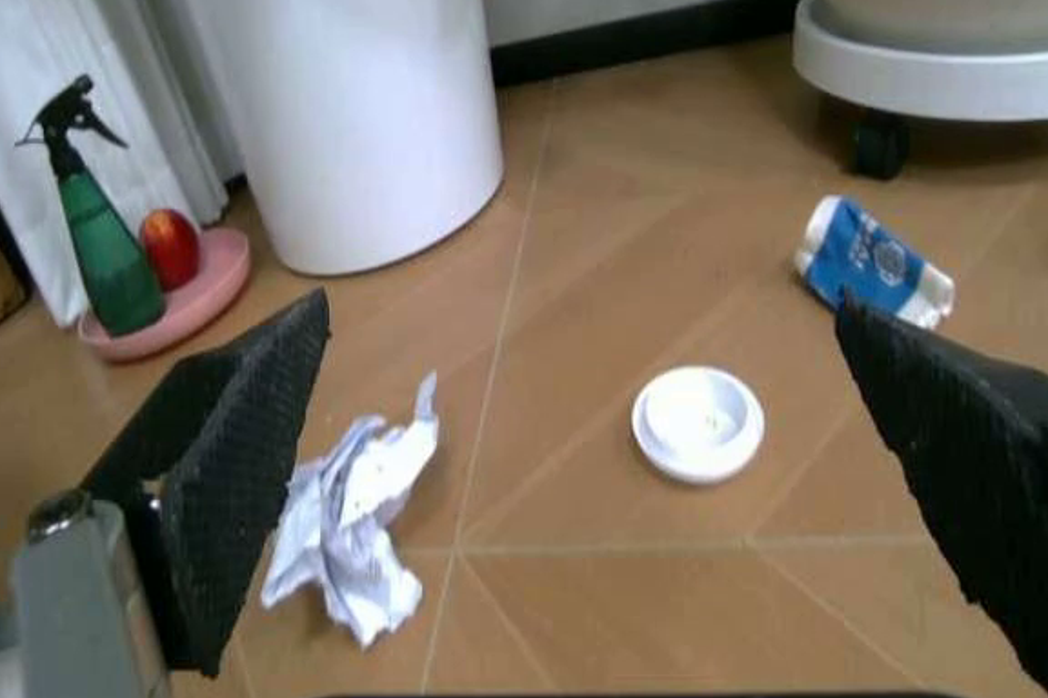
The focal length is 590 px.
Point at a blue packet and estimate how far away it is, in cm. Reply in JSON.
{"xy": [874, 264], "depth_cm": 49.8}
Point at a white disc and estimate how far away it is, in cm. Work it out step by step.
Position in the image: (697, 420)
Endpoints: (632, 425), (765, 425)
Apparent size = 765 - 632 = 133 px
True size ≈ 9.8 cm
Distance = focal length * true size / apparent size = 590 * 9.8 / 133 = 43.5 cm
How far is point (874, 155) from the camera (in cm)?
65.1
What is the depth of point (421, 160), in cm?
72.4
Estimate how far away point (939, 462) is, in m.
0.091
